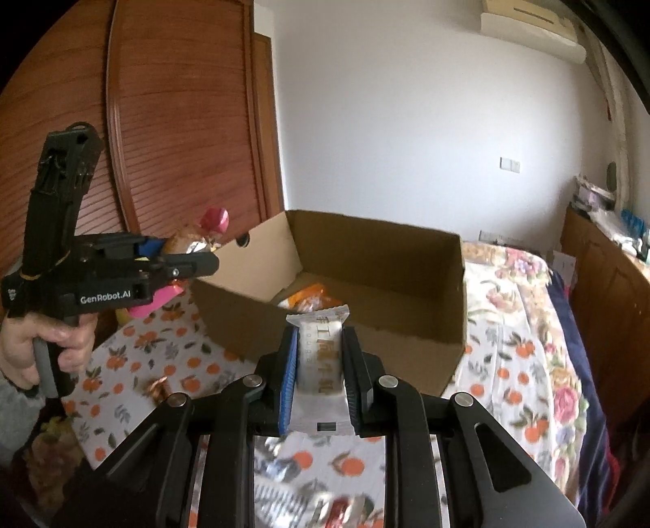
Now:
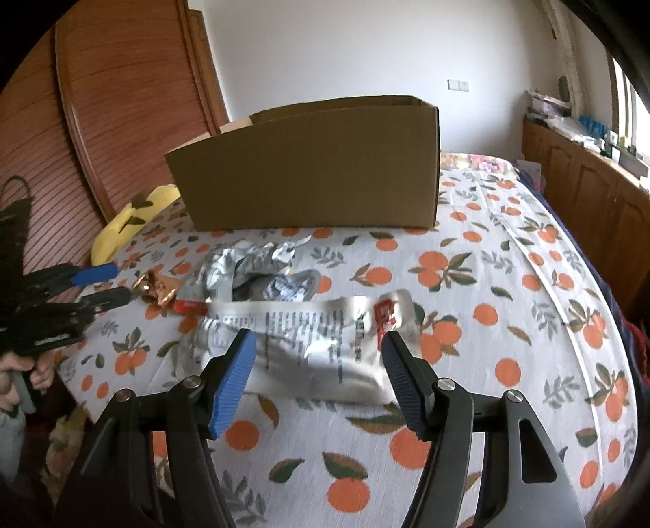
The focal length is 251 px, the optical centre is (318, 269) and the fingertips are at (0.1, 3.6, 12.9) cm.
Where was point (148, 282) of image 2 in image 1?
[160, 391]
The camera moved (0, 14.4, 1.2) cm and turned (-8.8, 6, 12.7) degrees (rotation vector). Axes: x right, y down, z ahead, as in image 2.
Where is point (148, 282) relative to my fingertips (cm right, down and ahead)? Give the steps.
Match in image 1: (160, 391)
Lens distortion: too large to triangulate
Depth by eye ≈ 22.6 cm
Right of the camera ≈ -18.4 cm
Down from the camera ≈ 1.4 cm
Offset = (right, down, depth) − fingertips = (-18.4, 1.4, 22.6) − (0.1, 3.6, 12.9) = (-18.5, -2.2, 9.7) cm
Between the fingers? no
